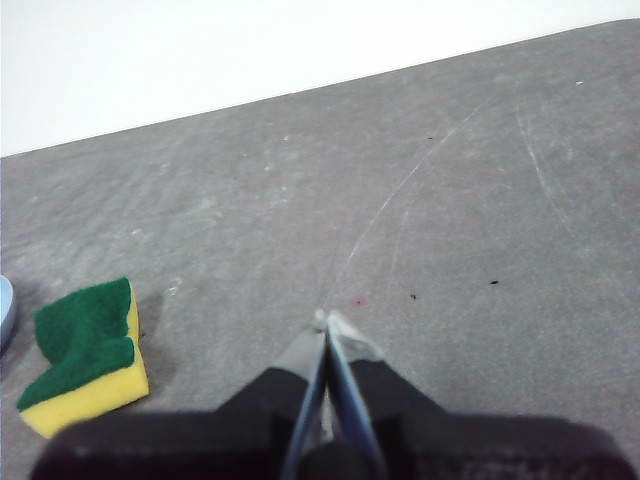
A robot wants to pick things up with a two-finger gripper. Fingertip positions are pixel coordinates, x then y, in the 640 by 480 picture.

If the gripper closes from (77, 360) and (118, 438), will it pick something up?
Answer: No

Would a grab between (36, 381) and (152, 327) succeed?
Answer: Yes

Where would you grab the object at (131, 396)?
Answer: [[33, 364], [148, 328]]

